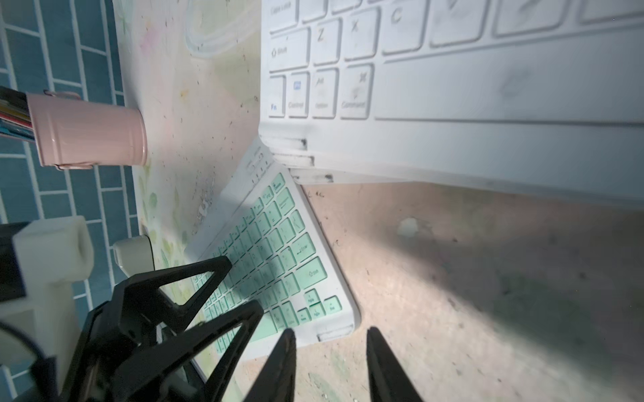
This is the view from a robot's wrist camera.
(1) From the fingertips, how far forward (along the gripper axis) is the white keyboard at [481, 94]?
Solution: 0.018 m.
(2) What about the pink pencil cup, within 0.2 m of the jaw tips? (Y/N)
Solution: N.
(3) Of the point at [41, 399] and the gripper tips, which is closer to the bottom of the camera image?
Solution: The point at [41, 399].
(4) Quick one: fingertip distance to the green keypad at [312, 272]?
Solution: 0.068 m.
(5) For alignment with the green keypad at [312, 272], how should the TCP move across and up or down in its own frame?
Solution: Left: 0.010 m / down: 0.023 m.
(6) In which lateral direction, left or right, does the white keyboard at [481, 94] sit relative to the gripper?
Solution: Right.
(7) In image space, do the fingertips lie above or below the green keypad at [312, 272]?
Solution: Below.
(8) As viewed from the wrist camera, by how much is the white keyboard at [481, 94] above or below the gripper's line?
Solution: Up: 0.086 m.
